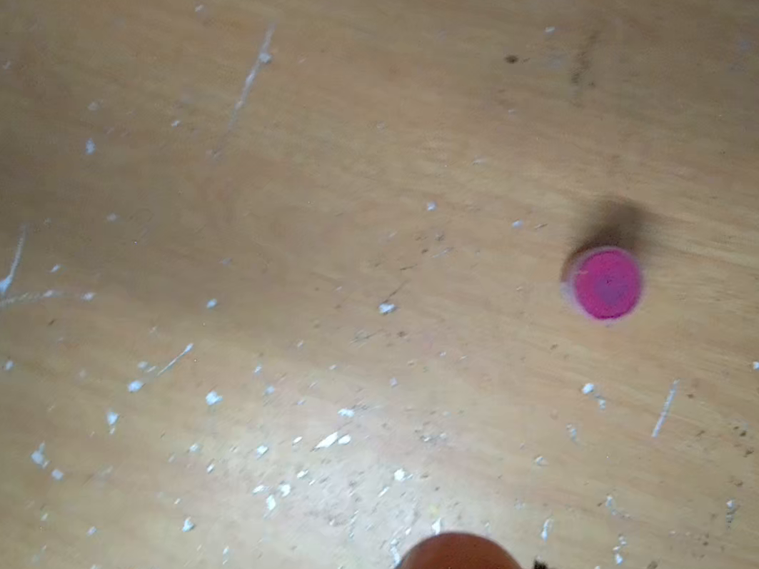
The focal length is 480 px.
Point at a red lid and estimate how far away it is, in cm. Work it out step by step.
Pixel: (601, 280)
Opposite edges: (570, 295), (641, 272)
Apparent size = √((641 - 570)² + (295 - 272)²) = 75 px
Physical size ≈ 3.2 cm
Distance = focal length · physical size / apparent size = 480 · 3.2 / 75 = 20.5 cm
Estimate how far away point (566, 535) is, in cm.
27.1
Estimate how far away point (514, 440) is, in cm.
26.7
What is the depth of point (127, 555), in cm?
30.2
